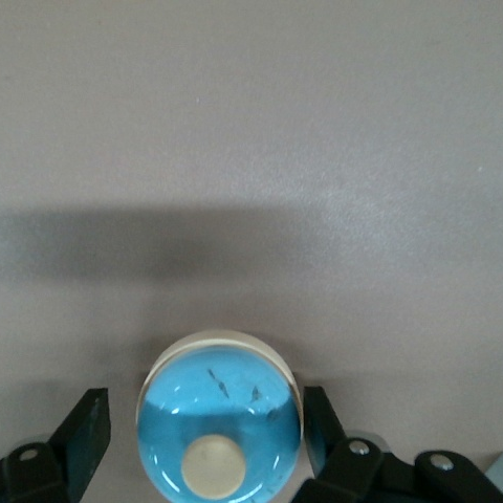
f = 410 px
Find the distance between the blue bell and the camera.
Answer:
In this image, the depth of the blue bell is roughly 0.128 metres.
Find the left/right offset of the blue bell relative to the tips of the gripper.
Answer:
The TCP must translate sideways to align with the blue bell, by 0.007 metres right.
